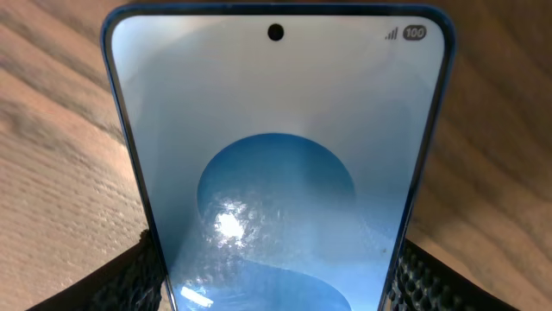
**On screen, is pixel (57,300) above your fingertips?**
no

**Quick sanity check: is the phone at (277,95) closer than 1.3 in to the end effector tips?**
no

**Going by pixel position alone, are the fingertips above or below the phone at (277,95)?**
below

